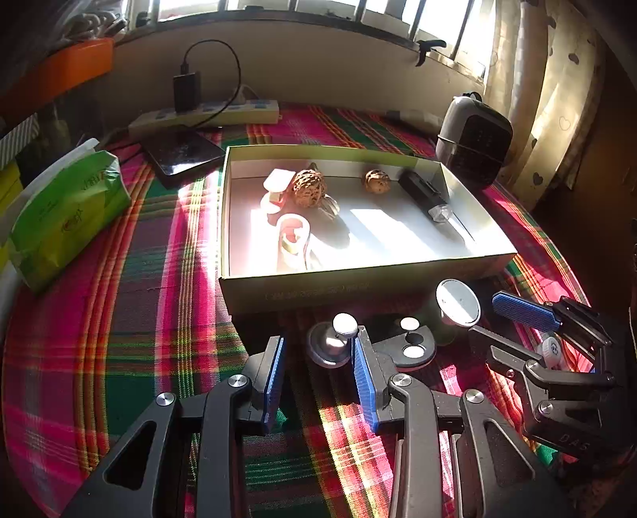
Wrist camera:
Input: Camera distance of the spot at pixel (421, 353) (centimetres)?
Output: ~11.5 centimetres
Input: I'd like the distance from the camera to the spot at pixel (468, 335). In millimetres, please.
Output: ~121 millimetres
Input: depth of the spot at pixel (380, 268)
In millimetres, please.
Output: ~129 millimetres
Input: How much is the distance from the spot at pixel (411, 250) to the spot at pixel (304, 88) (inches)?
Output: ~17.4 inches
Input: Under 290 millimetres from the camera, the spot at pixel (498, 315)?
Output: Yes
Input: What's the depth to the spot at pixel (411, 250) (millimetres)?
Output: ~195 millimetres
